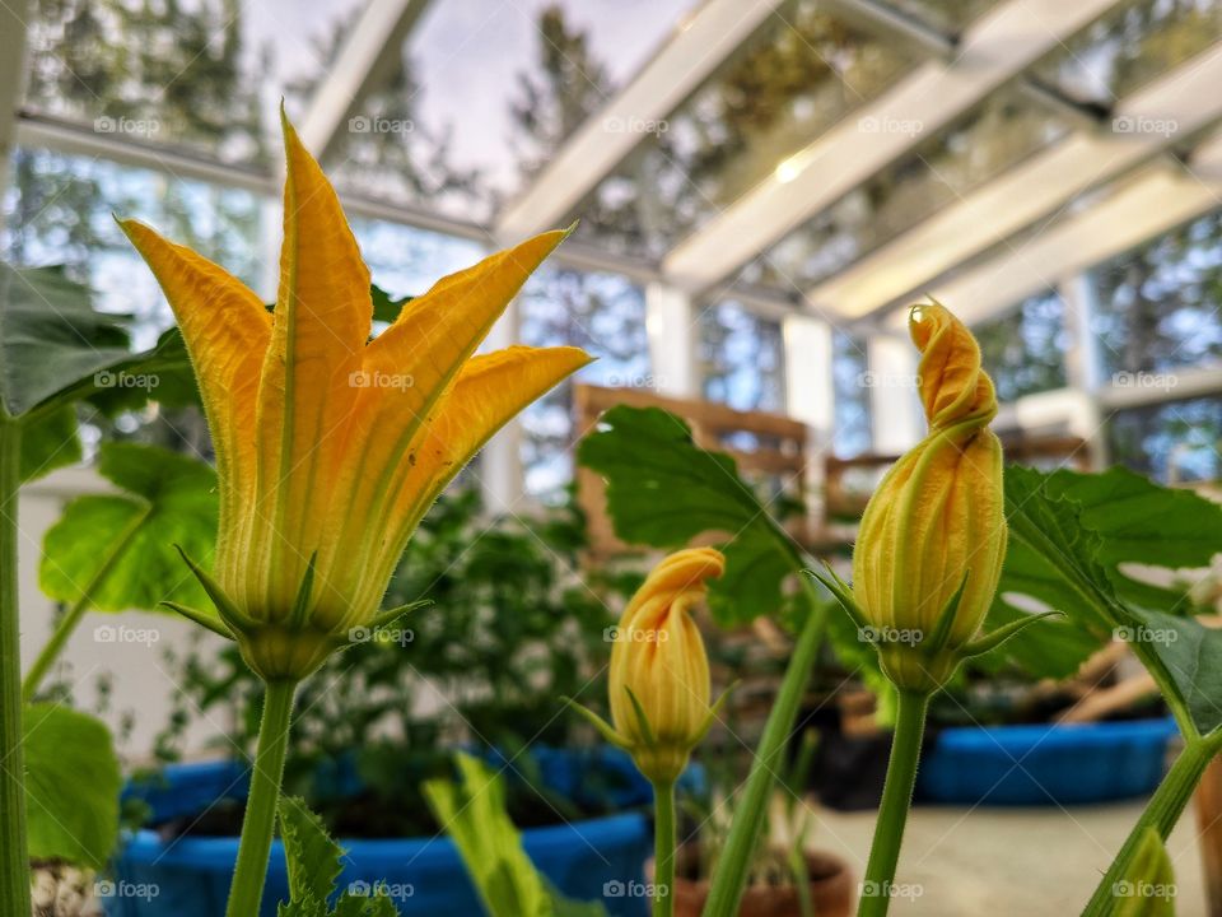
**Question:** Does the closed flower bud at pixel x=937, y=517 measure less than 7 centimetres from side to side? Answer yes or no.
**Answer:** Yes

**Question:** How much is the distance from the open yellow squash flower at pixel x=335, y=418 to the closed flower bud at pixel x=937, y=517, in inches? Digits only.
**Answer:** 5.6

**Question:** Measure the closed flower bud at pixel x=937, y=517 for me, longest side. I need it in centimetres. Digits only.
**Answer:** 8.6

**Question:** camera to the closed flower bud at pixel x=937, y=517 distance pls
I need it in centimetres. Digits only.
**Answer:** 29.7

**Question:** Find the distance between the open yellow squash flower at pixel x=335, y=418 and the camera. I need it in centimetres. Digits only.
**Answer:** 30.2

